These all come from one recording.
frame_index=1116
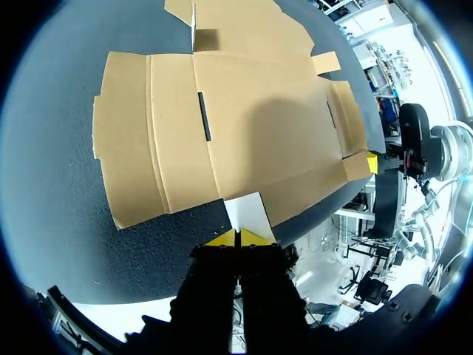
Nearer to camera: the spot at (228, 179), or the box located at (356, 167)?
spot at (228, 179)

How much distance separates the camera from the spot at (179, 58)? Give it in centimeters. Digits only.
10.5

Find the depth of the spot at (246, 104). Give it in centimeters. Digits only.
13.2

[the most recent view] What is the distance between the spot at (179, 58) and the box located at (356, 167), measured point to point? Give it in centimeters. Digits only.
25.1

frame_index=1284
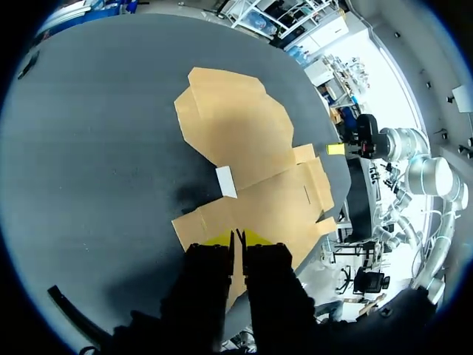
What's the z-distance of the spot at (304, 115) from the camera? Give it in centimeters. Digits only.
41.2

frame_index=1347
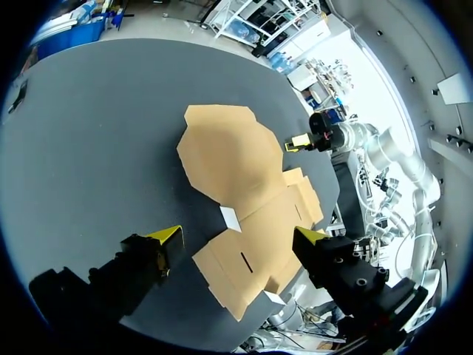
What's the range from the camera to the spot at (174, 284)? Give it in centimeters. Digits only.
15.0

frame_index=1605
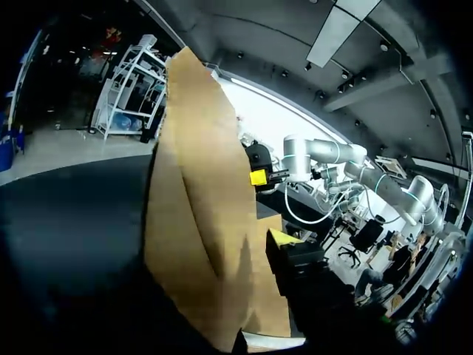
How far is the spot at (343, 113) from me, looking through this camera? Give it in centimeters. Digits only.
381.1

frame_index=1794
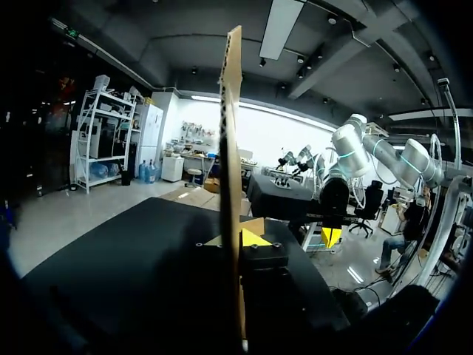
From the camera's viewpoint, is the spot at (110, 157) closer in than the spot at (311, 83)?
Yes.

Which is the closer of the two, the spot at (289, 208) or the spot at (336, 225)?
spot at (336, 225)

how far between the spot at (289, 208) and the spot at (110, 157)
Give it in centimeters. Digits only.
316.0

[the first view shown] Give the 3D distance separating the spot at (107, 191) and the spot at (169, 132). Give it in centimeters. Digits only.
6.6

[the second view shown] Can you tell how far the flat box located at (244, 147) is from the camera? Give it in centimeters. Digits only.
23.7

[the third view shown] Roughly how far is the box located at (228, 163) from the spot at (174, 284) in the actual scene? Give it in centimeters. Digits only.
20.8

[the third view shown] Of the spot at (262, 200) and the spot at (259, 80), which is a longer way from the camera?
spot at (259, 80)

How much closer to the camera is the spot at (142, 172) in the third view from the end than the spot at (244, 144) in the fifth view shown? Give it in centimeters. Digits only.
471.9

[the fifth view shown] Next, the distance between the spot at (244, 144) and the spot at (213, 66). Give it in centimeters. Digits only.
260.2

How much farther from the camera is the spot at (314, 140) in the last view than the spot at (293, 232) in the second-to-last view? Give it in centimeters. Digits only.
320.1

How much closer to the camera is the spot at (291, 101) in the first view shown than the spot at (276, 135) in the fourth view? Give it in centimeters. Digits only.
461.1

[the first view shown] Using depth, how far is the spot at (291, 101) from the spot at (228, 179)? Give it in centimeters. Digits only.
11.4

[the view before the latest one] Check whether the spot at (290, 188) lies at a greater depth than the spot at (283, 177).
Yes.

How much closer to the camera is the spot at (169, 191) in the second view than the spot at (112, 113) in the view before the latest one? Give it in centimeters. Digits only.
173.4

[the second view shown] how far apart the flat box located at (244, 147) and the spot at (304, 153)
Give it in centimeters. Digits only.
14.5

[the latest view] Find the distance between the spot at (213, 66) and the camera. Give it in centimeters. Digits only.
363.2

